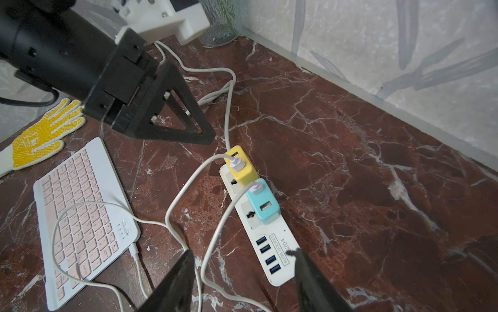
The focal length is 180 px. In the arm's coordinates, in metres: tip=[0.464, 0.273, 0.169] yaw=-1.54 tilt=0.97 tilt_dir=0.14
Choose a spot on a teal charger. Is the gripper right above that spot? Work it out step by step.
Teal charger: pixel (263, 202)
Going straight down, the gripper lands at: (261, 258)
Offset right in the picture: about 0.007 m
Offset up in the picture: about 0.049 m
Picture right, in the arm's axes = (cos(yaw), sin(yaw)) = (cos(-1.54), sin(-1.54)) = (0.031, -1.000)
Picture up, in the arm's axes = (-sin(yaw), cos(yaw)) = (1.000, 0.031)
Move = offset right * picture right + offset up * picture up = 0.007 * (0.031, -1.000) + 0.049 * (1.000, 0.031) = (0.049, -0.005) m
New position = tip + move = (0.464, 0.273) + (0.049, -0.005) = (0.513, 0.268) m
Distance to move = sqrt(0.049^2 + (-0.005)^2) = 0.049 m
Lined up (within 0.02 m)? 0.049 >= 0.02, so no
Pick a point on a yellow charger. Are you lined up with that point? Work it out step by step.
Yellow charger: pixel (242, 167)
Going straight down, the gripper lands at: (261, 258)
Offset right in the picture: about -0.015 m
Offset up in the picture: about 0.087 m
Picture right, in the arm's axes = (cos(yaw), sin(yaw)) = (cos(-1.54), sin(-1.54)) = (0.031, -1.000)
Picture up, in the arm's axes = (-sin(yaw), cos(yaw)) = (1.000, 0.031)
Move = offset right * picture right + offset up * picture up = -0.015 * (0.031, -1.000) + 0.087 * (1.000, 0.031) = (0.087, 0.018) m
New position = tip + move = (0.464, 0.273) + (0.087, 0.018) = (0.551, 0.291) m
Distance to move = sqrt(0.087^2 + 0.018^2) = 0.089 m
Lined up (within 0.02 m)? 0.089 >= 0.02, so no
